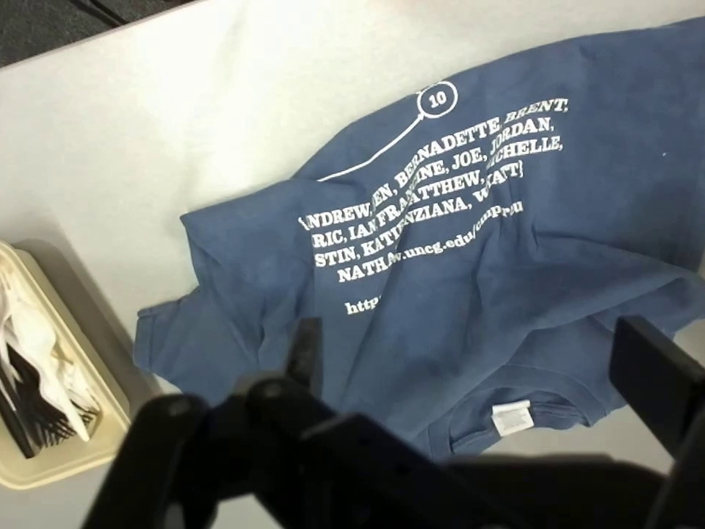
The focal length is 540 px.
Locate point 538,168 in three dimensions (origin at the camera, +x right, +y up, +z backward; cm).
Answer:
(14.6, 7.5, -42.0)

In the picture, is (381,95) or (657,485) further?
(381,95)

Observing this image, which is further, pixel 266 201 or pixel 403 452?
pixel 266 201

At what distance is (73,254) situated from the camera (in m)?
0.482

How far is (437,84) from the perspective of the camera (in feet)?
1.325

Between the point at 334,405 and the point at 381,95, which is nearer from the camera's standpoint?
the point at 381,95

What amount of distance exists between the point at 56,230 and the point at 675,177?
0.514 metres

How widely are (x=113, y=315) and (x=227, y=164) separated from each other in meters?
0.186

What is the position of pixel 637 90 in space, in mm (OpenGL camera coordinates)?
(210, 129, -394)

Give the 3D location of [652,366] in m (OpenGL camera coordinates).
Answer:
(0.076, -0.026, -0.135)

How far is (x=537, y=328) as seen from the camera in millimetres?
466

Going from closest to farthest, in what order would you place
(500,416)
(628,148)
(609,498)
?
(609,498)
(628,148)
(500,416)

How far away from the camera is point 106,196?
0.460 meters

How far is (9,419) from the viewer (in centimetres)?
52.4

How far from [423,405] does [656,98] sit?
316mm

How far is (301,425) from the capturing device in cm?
10.2

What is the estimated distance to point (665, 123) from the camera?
40.2 centimetres

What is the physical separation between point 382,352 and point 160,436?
0.392 meters

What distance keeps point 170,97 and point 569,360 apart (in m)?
0.401

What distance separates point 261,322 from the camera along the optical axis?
0.487 metres

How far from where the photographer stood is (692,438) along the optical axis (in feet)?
0.298

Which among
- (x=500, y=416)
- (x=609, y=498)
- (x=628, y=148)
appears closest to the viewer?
(x=609, y=498)

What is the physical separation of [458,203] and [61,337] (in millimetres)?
357
